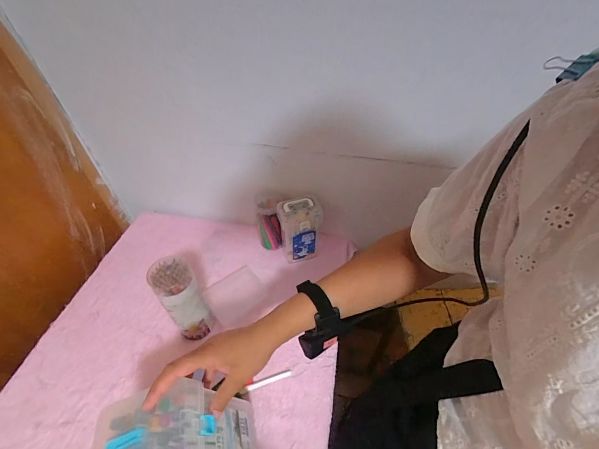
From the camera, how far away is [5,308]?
0.63 metres

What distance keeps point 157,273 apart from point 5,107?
1.528 ft

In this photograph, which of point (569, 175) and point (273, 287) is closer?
point (569, 175)

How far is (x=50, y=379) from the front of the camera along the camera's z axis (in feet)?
1.79

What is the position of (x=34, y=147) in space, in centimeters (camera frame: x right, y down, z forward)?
(-56.0, -16.3, 63.6)

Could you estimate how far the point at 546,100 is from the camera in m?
0.20

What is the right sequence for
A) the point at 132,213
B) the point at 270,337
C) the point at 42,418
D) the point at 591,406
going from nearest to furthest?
the point at 591,406 → the point at 270,337 → the point at 42,418 → the point at 132,213

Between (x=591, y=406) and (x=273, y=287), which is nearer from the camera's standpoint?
(x=591, y=406)

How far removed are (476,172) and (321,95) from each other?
0.35 m

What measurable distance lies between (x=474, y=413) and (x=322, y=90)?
19.99 inches

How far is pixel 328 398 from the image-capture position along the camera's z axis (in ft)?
1.69

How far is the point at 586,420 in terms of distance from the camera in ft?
0.64

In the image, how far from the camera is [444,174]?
58.5cm

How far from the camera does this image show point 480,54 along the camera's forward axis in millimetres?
424

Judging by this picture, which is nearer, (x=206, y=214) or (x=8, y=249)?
(x=8, y=249)

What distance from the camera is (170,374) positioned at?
1.128 ft

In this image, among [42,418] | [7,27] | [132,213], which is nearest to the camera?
[42,418]

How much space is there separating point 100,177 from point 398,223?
79.9 cm

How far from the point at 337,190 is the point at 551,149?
0.51 meters

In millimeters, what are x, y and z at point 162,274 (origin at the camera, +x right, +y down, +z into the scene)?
(-218, 79, 479)

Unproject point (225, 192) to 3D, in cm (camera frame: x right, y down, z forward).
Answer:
(-21.3, -9.3, 86.9)

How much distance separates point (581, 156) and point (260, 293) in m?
0.57

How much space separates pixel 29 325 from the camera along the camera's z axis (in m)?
0.67
